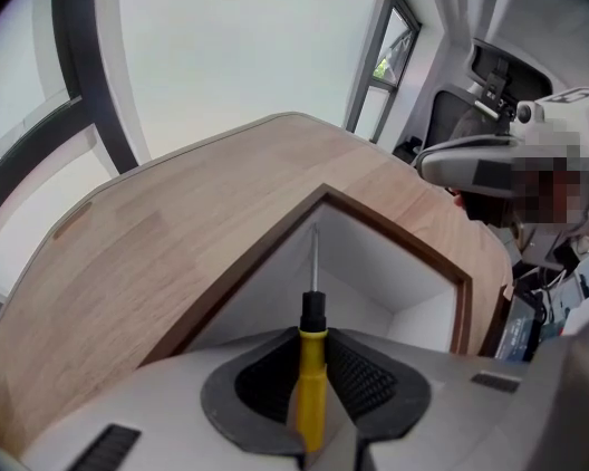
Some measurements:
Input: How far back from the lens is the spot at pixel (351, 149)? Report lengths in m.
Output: 0.375
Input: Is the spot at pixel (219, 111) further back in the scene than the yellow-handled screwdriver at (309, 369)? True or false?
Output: True.
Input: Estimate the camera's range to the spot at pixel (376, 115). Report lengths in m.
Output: 1.661
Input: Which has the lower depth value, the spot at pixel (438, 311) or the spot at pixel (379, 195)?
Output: spot at pixel (438, 311)
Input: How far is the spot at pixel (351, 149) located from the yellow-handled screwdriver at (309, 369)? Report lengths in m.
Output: 0.434
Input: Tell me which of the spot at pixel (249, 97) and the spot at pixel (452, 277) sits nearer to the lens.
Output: spot at pixel (452, 277)
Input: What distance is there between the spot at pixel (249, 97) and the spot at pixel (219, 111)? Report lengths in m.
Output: 0.172
